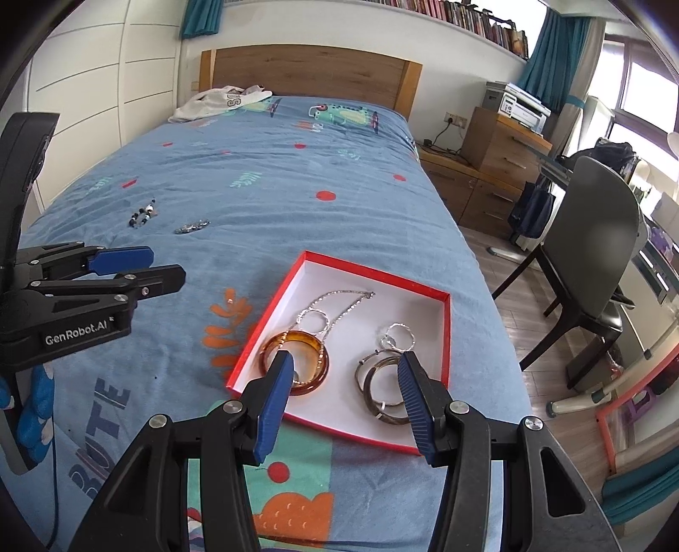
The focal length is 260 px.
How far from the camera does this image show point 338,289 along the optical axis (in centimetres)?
35.7

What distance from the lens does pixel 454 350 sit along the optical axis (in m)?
0.314

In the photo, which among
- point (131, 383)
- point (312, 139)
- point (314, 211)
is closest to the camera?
point (131, 383)

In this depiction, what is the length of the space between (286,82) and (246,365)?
6.067 ft

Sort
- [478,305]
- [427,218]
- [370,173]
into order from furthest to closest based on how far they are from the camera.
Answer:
[370,173], [427,218], [478,305]

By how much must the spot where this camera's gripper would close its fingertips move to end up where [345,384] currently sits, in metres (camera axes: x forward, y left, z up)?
(0.139, 0.002, -0.065)

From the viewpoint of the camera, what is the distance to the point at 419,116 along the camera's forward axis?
150.5 centimetres

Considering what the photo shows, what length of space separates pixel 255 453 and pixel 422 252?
0.434 meters

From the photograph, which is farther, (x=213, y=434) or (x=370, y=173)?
(x=370, y=173)

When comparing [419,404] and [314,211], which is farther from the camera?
[314,211]

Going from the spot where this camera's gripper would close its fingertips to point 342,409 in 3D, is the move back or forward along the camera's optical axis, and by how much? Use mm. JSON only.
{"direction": "forward", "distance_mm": 119}

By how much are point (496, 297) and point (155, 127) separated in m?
2.506

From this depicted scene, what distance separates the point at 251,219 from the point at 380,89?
1.562 metres

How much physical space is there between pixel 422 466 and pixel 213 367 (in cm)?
24.1

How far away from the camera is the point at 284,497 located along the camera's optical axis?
0.564 ft

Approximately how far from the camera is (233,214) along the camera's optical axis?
442 millimetres

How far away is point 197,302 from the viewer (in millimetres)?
297

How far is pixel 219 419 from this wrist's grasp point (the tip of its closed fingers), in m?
0.074

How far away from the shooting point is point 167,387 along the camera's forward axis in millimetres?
220

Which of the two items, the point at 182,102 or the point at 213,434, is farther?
the point at 182,102

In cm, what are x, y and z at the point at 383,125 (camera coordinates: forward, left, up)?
(117.6, -20.1, 86.5)

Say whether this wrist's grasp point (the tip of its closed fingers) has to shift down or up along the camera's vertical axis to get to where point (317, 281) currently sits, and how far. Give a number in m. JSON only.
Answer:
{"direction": "up", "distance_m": 0.048}

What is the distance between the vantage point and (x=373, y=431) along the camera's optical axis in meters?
0.234

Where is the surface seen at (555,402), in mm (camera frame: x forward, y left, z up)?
(778, -906, -489)

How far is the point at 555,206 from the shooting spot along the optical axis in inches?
49.09

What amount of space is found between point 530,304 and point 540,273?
469mm

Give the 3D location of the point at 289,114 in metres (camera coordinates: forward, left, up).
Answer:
(1.138, 0.297, 0.930)
